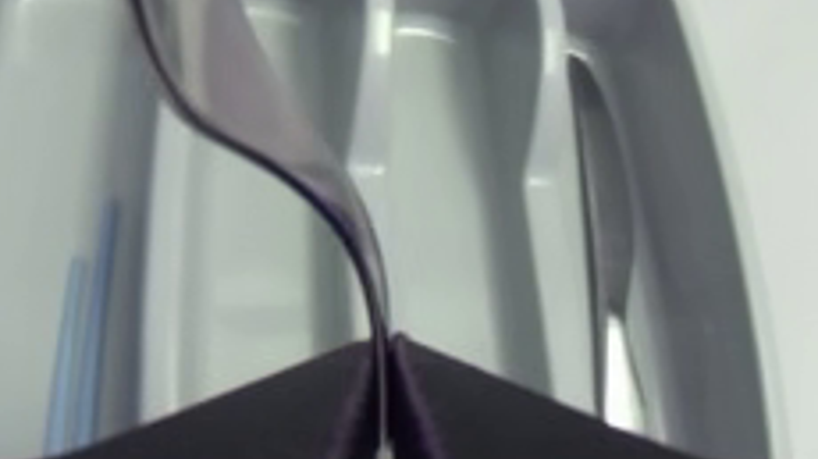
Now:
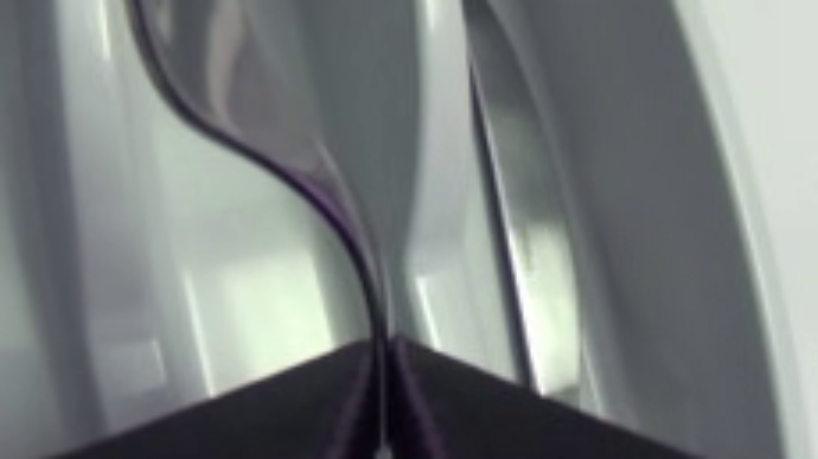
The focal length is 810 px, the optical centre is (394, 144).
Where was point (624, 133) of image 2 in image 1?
[663, 143]
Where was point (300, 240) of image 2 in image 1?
[465, 174]
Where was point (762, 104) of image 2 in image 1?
[786, 178]
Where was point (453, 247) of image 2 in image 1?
[551, 173]
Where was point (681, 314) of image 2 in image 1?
[691, 247]
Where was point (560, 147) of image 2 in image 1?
[628, 161]
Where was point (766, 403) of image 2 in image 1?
[739, 292]
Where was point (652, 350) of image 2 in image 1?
[675, 276]
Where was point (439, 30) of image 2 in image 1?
[552, 49]
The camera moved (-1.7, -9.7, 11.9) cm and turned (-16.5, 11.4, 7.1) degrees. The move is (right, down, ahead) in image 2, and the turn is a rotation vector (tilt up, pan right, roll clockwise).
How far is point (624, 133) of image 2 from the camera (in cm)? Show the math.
Match in image 1: (663, 143)
Lens distortion: too large to triangulate
Depth by eye ≈ 19.0 cm
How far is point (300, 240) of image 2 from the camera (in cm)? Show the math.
Match in image 1: (465, 174)
Lens distortion: small
With the camera's turn undone = (465, 174) rotated by (16.5, -11.4, -7.1) degrees = (291, -63)
Shift in y = -63 - 240 = -303 px
Pixels from centre = -63 - 144 = -207 px
Depth = (focal length × move down - pixels from centre × move ahead) / shift = (810 × (-9.7) - (-207) × 11.9) / (-303) = (-7857 - (-2463.3)) / (-303) = -5393.7 / (-303) = 17.8 cm
